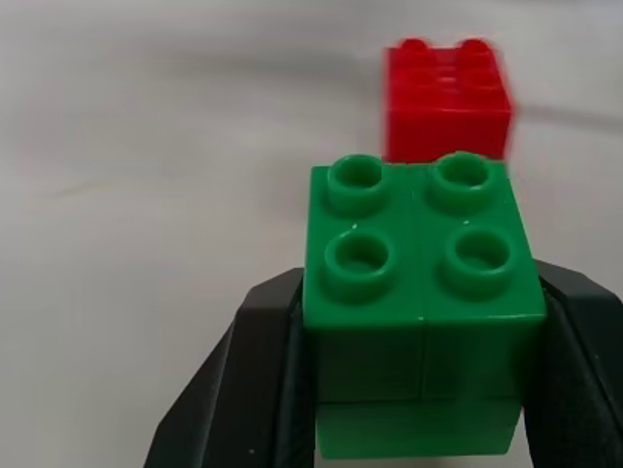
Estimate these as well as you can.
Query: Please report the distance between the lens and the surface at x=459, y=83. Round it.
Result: about 15 cm
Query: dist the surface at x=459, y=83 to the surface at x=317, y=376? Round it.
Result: about 9 cm
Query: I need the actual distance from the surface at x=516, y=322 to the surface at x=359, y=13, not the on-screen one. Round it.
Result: about 20 cm
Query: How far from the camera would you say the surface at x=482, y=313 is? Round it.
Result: about 8 cm
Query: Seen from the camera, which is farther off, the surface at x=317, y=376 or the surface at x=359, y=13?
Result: the surface at x=359, y=13
